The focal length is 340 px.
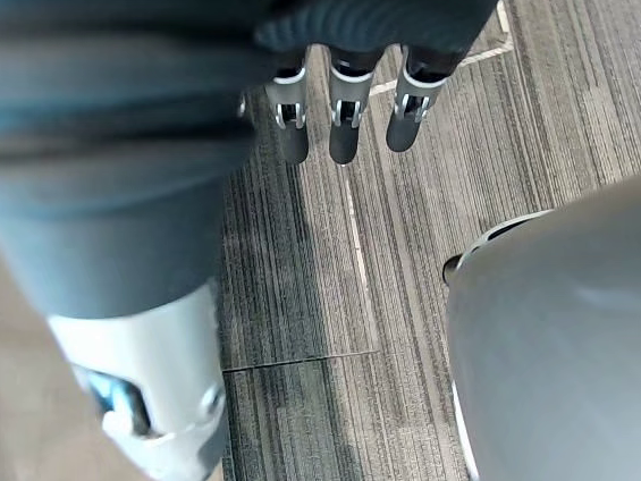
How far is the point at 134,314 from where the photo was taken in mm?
70

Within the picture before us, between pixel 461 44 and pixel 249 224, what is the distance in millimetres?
595

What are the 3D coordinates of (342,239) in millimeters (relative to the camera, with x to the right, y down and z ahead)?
(38, -1, 598)

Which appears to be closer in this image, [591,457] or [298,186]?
[591,457]

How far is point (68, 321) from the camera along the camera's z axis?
0.223 ft

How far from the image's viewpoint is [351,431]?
0.560 metres

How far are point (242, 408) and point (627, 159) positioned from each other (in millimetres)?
737

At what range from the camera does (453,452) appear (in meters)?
0.519

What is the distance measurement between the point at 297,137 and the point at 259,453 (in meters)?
0.610

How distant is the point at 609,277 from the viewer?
100 millimetres

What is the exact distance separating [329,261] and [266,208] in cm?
15.9

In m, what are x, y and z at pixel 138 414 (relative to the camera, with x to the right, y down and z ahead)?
(-0.042, 0.041, 0.080)

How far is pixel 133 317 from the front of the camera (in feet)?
0.228

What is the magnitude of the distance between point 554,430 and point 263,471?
614 mm

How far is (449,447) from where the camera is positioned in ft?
1.708

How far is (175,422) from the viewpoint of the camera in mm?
84

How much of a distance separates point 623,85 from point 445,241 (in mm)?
348

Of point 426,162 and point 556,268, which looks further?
point 426,162

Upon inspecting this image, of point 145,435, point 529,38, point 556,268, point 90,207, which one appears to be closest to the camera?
point 90,207

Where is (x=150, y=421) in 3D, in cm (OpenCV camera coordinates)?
(-4.0, 4.3, 8.1)

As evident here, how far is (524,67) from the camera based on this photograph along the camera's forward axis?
551 millimetres

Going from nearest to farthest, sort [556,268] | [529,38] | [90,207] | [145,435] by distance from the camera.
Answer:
[90,207] < [145,435] < [556,268] < [529,38]
